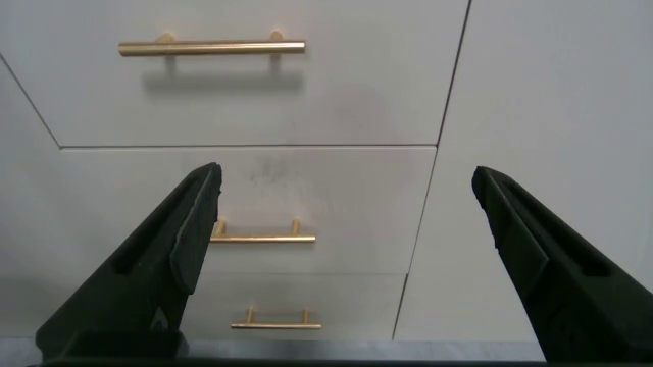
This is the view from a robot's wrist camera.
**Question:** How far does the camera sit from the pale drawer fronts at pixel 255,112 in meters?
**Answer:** 0.330 metres

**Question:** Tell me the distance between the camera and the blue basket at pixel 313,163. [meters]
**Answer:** no blue basket in view

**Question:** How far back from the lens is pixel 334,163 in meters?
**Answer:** 0.379 metres

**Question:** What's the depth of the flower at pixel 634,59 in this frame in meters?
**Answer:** no flower in view

